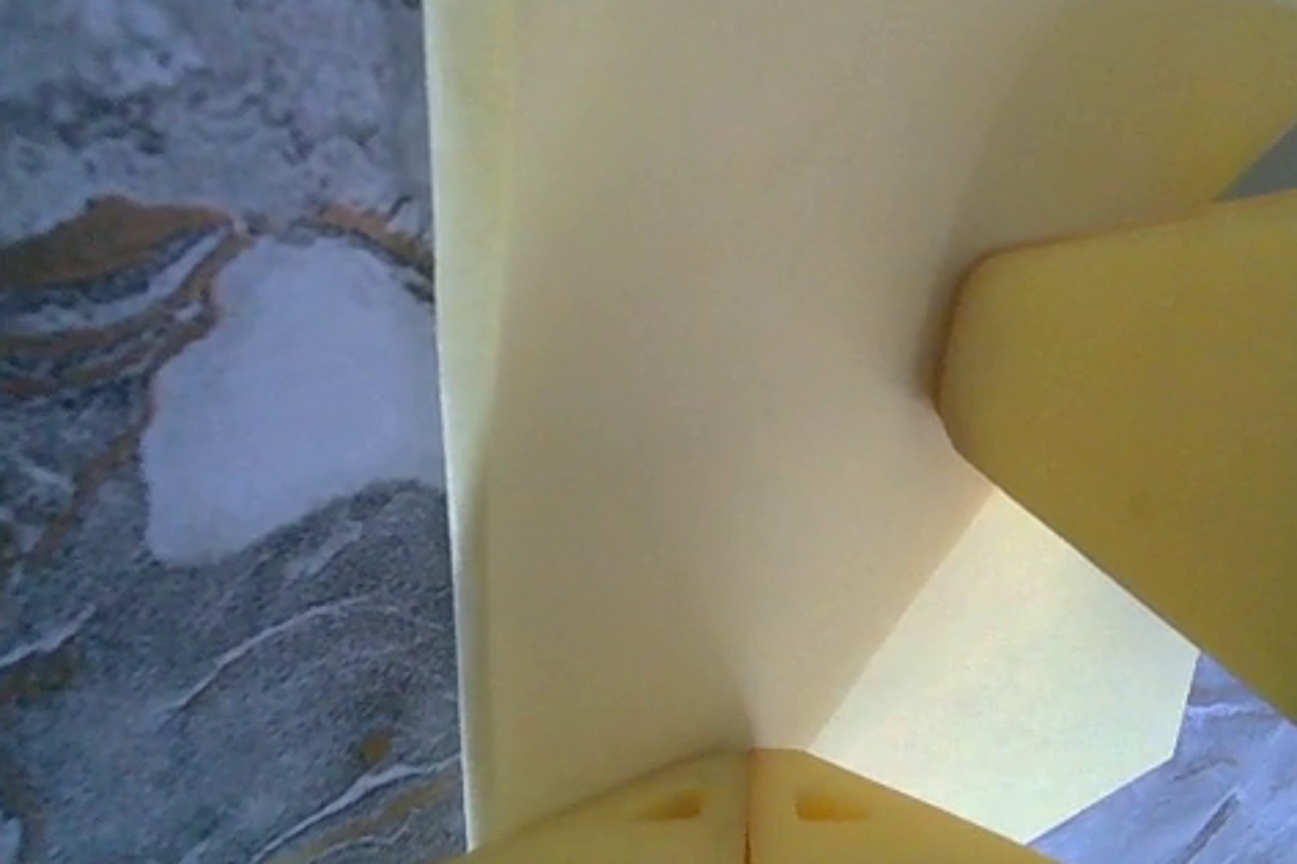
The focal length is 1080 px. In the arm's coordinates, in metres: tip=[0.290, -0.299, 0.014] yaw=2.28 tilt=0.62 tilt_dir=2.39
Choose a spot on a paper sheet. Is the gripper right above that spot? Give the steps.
Paper sheet: at (799, 31)
Where the gripper would land: (731, 808)
Error right in the image ≈ 0.004 m
Error up in the image ≈ 0.064 m
Image right, in the arm's axes = (cos(yaw), sin(yaw)) = (cos(2.28), sin(2.28)) = (-0.651, 0.759)
Image up, in the arm's axes = (-sin(yaw), cos(yaw)) = (-0.759, -0.651)
Move = error right * image right + error up * image up = 0.004 * (-0.651, 0.759) + 0.064 * (-0.759, -0.651) = (-0.051, -0.039) m
Target = tip + move = (0.290, -0.299) + (-0.051, -0.039) = (0.239, -0.338) m
Distance to move = sqrt((-0.051)^2 + (-0.039)^2) = 0.064 m
Lined up (within 0.02 m)? 0.064 >= 0.02, so no
